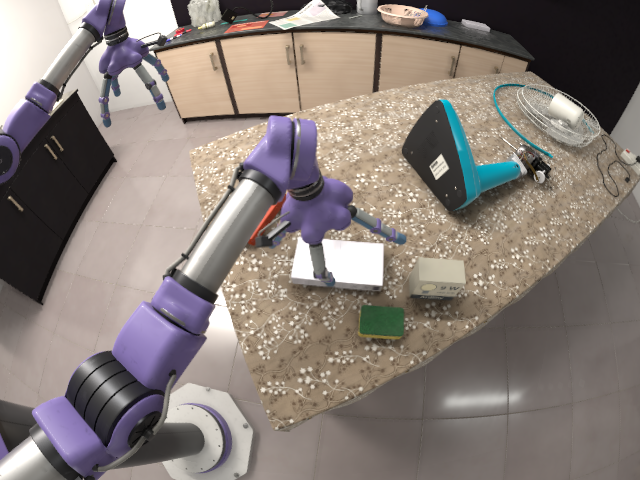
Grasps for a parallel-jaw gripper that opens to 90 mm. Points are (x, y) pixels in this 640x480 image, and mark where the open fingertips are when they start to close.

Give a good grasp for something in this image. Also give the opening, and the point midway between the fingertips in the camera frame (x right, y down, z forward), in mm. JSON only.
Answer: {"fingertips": [[362, 342], [365, 304]], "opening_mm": 89, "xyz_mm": [96, 181, 629]}

